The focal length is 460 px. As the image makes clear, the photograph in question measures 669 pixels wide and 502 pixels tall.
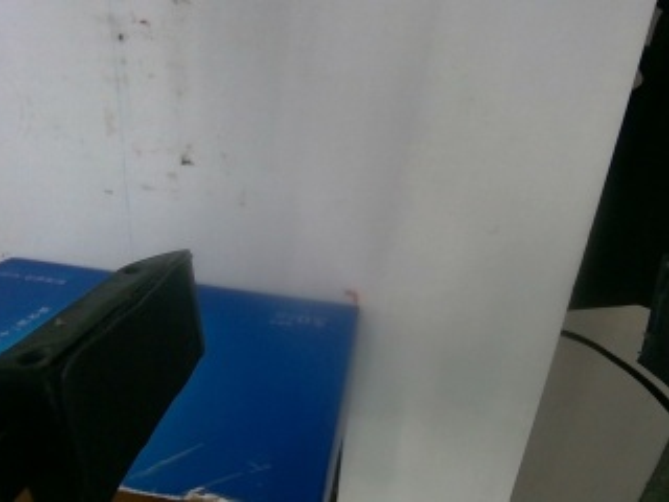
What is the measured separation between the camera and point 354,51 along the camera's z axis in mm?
256

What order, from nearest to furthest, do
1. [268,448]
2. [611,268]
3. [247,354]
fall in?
1. [268,448]
2. [247,354]
3. [611,268]

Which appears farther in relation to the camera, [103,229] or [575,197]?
[103,229]

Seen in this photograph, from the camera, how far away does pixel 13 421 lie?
0.06 metres

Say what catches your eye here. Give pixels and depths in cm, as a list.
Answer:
- blue box (258, 388): 23.2 cm

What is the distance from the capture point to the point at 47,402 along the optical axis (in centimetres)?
5.8

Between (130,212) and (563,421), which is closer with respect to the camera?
(130,212)

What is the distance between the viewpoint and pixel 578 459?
1.14 m

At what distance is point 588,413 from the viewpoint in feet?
3.56

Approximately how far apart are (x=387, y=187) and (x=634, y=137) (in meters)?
0.25

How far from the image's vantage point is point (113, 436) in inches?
2.72

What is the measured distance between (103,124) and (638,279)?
1.453 feet

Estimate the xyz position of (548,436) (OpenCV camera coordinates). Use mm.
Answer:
(555, 480, 1124)

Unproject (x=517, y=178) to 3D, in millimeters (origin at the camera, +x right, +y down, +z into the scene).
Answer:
(112, -44, 268)

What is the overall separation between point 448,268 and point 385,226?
0.05 metres

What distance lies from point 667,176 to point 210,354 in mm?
381

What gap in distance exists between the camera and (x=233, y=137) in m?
0.28

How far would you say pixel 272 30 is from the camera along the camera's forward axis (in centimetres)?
25.9
